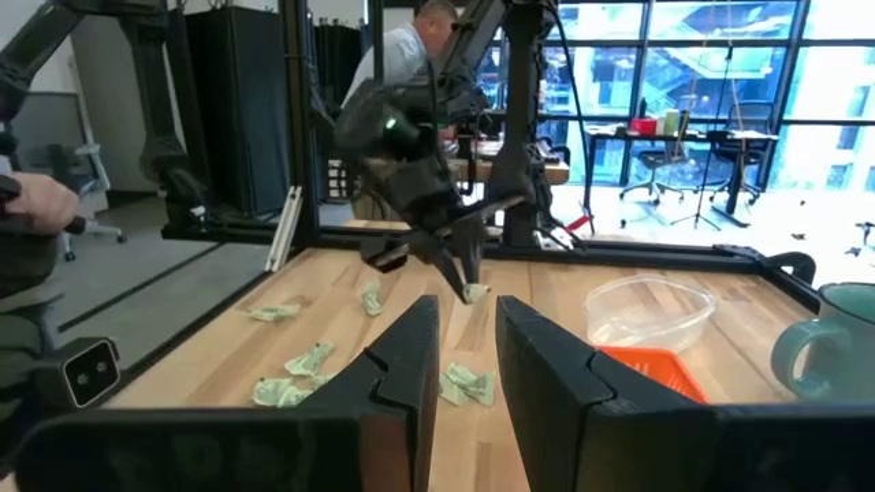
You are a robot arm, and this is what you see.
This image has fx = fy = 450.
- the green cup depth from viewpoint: 35.4 centimeters.
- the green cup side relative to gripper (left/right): Right.
